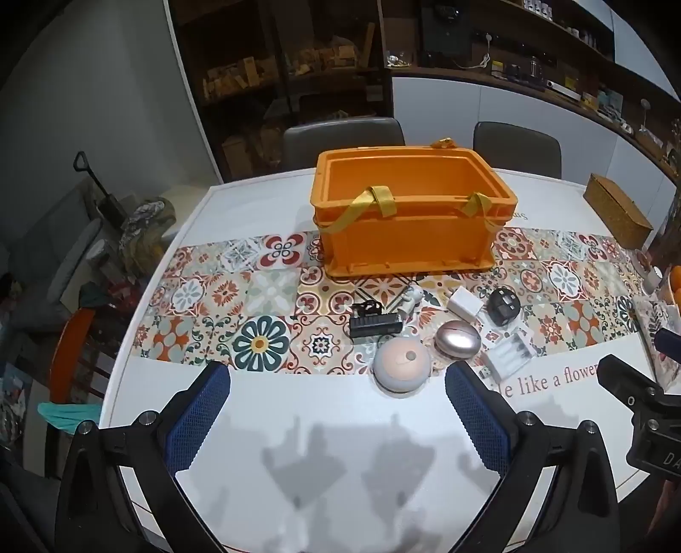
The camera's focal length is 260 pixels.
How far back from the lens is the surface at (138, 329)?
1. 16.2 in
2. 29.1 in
1
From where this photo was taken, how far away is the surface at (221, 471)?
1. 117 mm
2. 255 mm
2
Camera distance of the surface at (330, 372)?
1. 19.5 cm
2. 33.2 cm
2
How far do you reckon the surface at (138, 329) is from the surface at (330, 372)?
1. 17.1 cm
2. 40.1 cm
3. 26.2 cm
2
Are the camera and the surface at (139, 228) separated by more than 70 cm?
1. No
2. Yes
2
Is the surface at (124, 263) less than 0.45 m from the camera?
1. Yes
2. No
2
